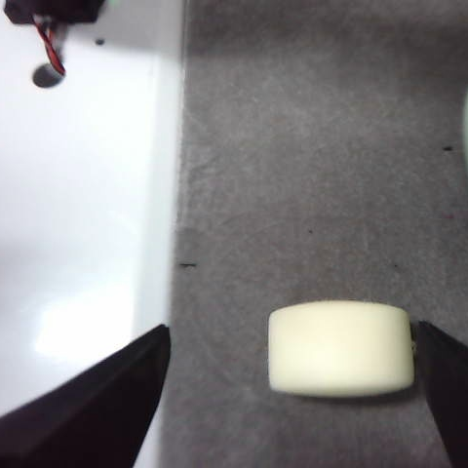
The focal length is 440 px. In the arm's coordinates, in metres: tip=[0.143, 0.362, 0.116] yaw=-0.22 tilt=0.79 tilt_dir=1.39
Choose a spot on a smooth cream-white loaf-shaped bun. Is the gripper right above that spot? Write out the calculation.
Smooth cream-white loaf-shaped bun: at (339, 347)
Going straight down, the gripper lands at: (298, 364)
Error right in the image ≈ 0.016 m
Error up in the image ≈ 0.007 m
Image right, in the arm's axes = (cos(yaw), sin(yaw)) = (cos(-0.22), sin(-0.22)) = (0.976, -0.218)
Image up, in the arm's axes = (-sin(yaw), cos(yaw)) = (0.218, 0.976)
Move = error right × image right + error up × image up = 0.016 × (0.976, -0.218) + 0.007 × (0.218, 0.976) = (0.017, 0.003) m
Target = tip + move = (0.143, 0.362) + (0.017, 0.003) = (0.160, 0.365) m
Distance to move = √(0.017² + 0.003²) = 0.017 m
Lined up (within 0.02 m)? 0.017 < 0.02, so yes
